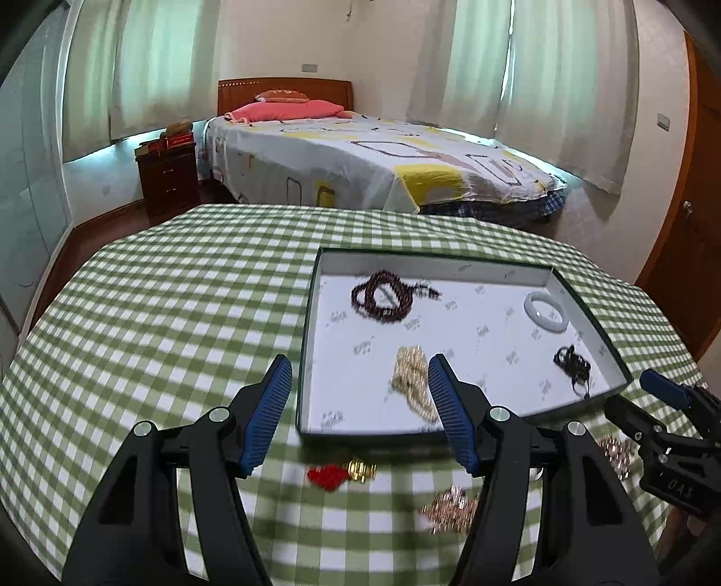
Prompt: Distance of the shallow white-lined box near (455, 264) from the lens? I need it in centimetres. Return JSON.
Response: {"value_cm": 32.3}

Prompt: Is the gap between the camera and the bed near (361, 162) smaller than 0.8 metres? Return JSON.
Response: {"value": true}

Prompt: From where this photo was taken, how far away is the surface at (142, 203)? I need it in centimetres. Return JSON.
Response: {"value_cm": 168.0}

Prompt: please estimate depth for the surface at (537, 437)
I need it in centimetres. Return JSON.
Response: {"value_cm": 6.6}

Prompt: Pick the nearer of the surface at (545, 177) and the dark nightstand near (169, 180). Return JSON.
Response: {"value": "surface at (545, 177)"}

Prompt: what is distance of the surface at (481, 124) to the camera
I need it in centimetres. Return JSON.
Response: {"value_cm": 145.9}

